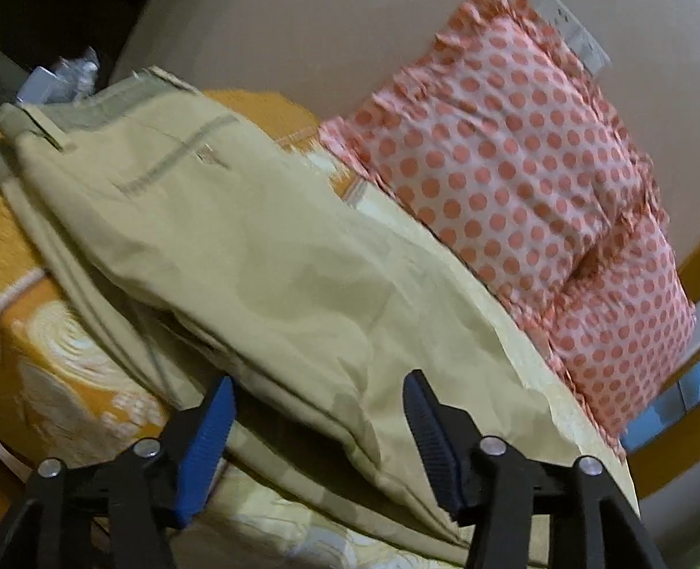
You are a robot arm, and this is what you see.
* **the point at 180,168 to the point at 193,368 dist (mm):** 122
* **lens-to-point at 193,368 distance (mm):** 123
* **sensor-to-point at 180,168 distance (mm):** 181
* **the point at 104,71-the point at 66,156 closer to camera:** point at 66,156
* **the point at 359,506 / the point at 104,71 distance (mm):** 736
